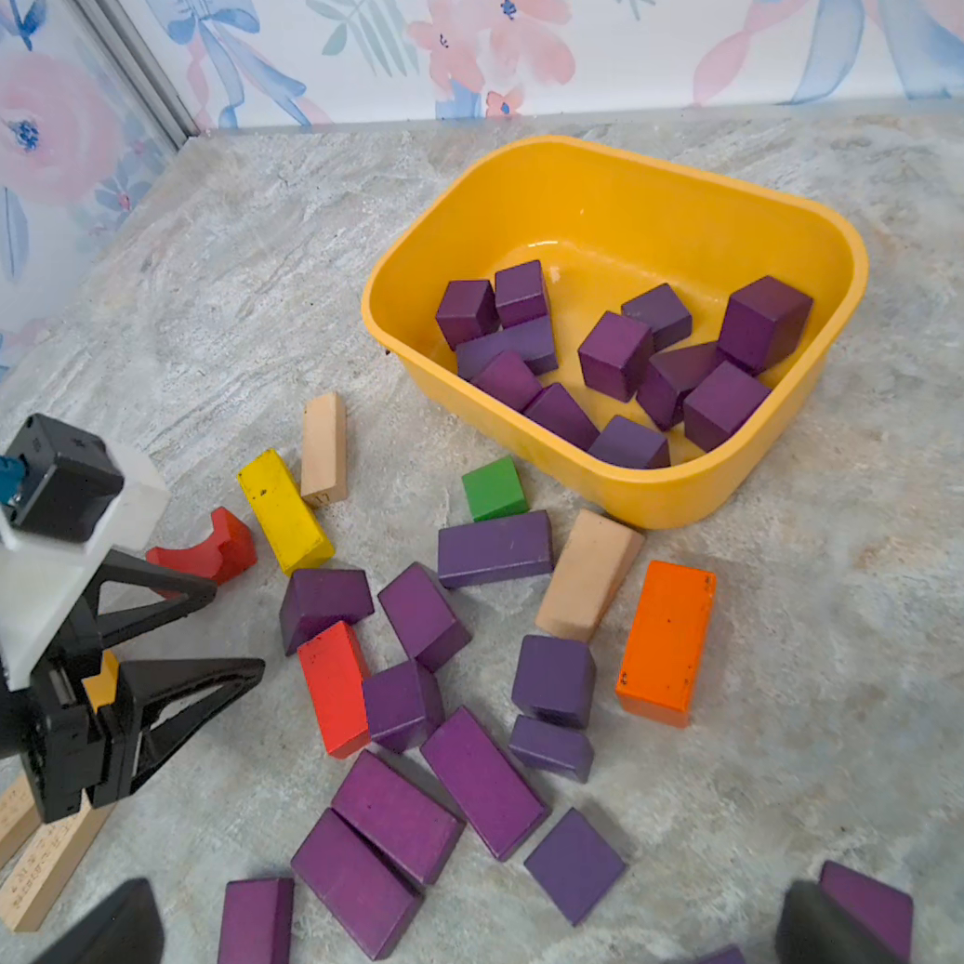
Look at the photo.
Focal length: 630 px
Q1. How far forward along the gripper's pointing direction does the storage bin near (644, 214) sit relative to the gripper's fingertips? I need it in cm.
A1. 36.5 cm

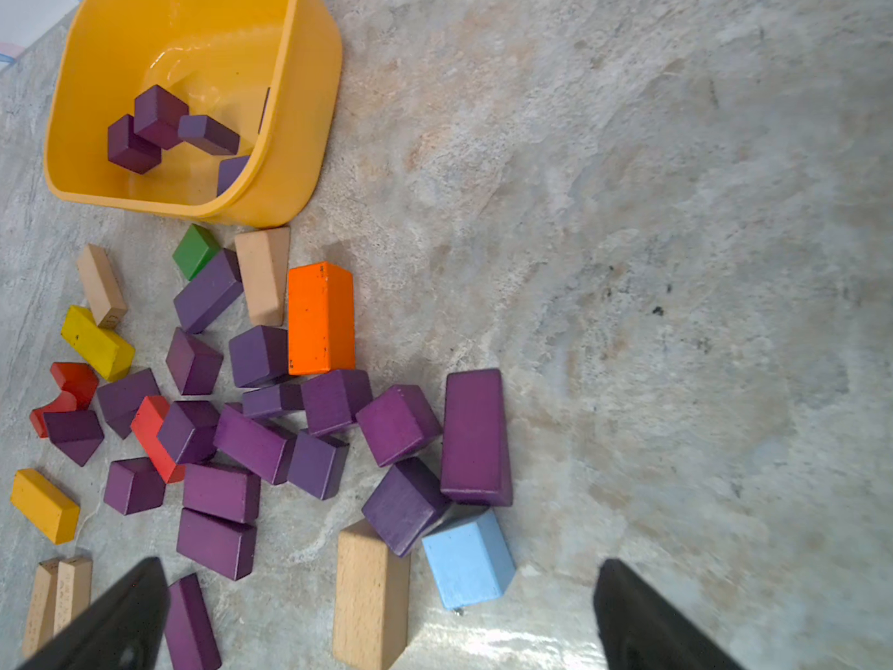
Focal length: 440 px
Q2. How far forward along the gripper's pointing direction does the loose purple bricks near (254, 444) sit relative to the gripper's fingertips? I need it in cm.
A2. 17.5 cm

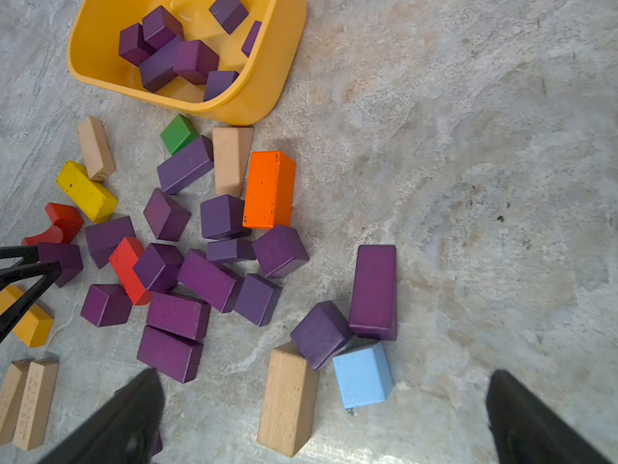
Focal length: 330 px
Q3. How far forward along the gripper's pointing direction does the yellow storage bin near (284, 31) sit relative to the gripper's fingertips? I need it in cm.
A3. 26.6 cm

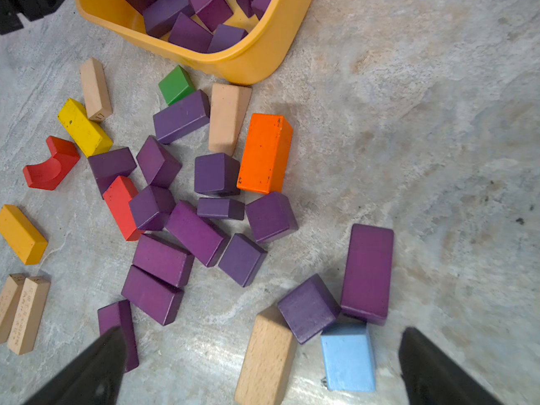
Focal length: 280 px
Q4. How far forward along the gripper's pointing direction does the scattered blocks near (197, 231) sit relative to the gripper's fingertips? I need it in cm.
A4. 15.3 cm

